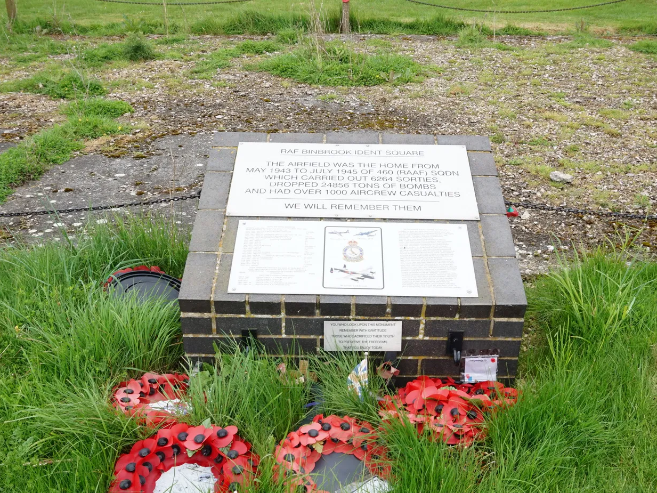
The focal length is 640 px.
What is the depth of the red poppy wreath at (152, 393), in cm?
312.7
